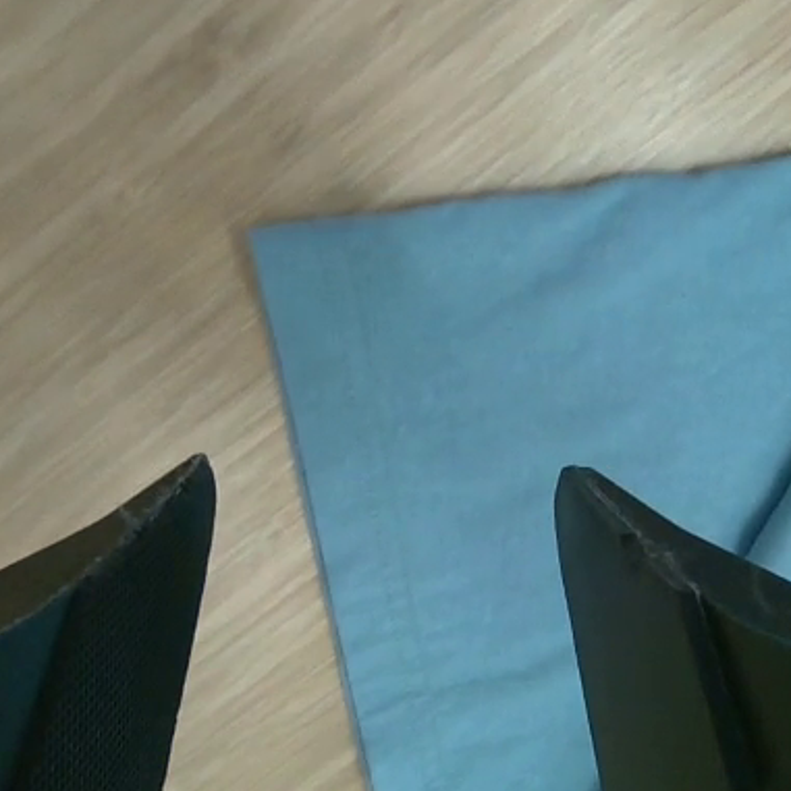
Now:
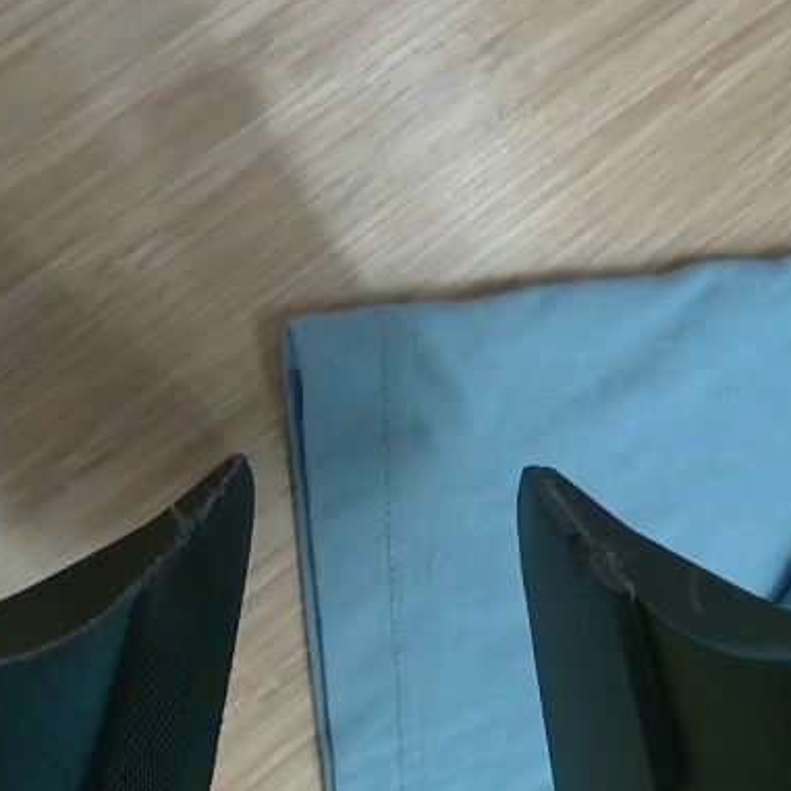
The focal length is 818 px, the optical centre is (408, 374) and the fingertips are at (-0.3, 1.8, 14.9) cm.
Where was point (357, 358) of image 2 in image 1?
[310, 264]
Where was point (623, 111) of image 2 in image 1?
[521, 56]
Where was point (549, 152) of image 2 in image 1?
[456, 94]
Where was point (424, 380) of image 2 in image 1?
[371, 281]
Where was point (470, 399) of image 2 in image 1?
[412, 296]
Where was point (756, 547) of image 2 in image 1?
[736, 449]
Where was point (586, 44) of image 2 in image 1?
[477, 5]
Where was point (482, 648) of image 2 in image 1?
[456, 515]
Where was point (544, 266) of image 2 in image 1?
[468, 187]
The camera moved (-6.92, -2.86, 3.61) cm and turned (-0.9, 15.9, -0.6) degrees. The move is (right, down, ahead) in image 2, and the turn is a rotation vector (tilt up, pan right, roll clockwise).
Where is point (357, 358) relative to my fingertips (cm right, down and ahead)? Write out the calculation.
Match in image 1: (310, 264)
Lens distortion: small
With the camera's turn undone = (310, 264) rotated by (0.9, -15.9, 0.6) degrees = (66, 240)
Disparity in x = 66 - 357 = -291 px
Pixels from centre = 66 - 408 = -342 px
Depth = (focal length * move right - pixels from centre * move ahead) / disparity = (818 * (-6.92) - (-342) * 3.61) / (-291) = (-5660.56 - (-1234.62)) / (-291) = -4425.94 / (-291) = 15.2 cm
Right of the camera = (x - centre x) * depth / focal length = (357 - 408) * 15.2 / 818 = -0.9 cm
Down from the camera = (y - centre y) * depth / focal length = (358 - 374) * 15.2 / 818 = -0.3 cm
From the fingertips = (right, down, depth) - fingertips = (-0.9, -0.3, 15.2) - (-0.3, 1.8, 14.9) = (-0.6, -2.1, 0.3) cm
Would the fingertips close on that exact spot? no
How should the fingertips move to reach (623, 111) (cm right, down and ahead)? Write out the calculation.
Match in image 1: (521, 56)
Lens distortion: small
With the camera's turn undone = (521, 56) rotated by (0.9, -15.9, 0.6) degrees = (296, 41)
Disparity in x = 296 - 623 = -327 px
Pixels from centre = 296 - 408 = -112 px
Depth = (focal length * move right - pixels from centre * move ahead) / disparity = (818 * (-6.92) - (-112) * 3.61) / (-327) = (-5660.56 - (-404.32)) / (-327) = -5256.24 / (-327) = 16.1 cm
Right of the camera = (x - centre x) * depth / focal length = (623 - 408) * 16.1 / 818 = 4.2 cm
Down from the camera = (y - centre y) * depth / focal length = (111 - 374) * 16.1 / 818 = -5.2 cm
From the fingertips = (right, down, depth) - fingertips = (4.2, -5.2, 16.1) - (-0.3, 1.8, 14.9) = (4.5, -7.0, 1.2) cm
Would the fingertips close on that exact spot? no
